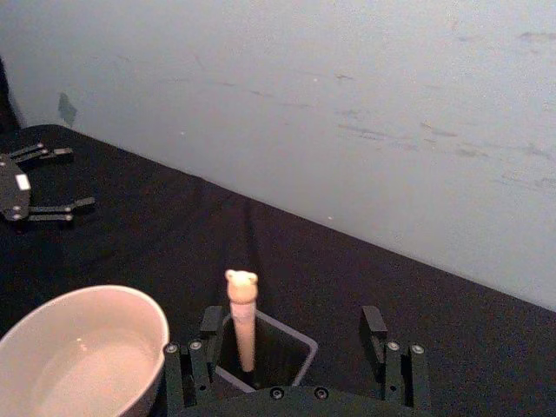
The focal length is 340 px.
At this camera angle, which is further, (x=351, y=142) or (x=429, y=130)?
(x=351, y=142)

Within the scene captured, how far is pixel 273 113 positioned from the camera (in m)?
0.485

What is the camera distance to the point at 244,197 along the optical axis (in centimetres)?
57.2

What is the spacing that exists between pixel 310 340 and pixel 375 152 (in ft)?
0.943

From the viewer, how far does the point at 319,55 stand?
1.349ft

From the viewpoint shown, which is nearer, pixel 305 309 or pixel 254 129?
pixel 305 309

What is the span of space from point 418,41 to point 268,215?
306 millimetres

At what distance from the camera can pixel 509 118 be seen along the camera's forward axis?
34.6 cm

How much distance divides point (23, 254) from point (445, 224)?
550 mm

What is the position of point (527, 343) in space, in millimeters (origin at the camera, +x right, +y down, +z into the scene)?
(279, 149, 375)

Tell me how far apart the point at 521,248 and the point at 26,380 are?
1.715 ft

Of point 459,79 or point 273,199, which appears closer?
point 459,79

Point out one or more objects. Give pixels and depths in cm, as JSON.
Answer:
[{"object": "spoon", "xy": [241, 317], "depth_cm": 22.4}, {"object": "cup", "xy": [82, 356], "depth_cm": 31.8}, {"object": "box", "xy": [265, 352], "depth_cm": 25.5}]

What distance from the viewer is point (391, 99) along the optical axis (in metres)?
0.395

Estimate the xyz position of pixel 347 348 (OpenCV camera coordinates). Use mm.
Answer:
(76, 149, 361)

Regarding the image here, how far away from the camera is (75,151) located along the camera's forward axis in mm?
680

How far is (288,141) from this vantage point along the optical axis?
49.4cm

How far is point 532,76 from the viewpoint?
1.052ft
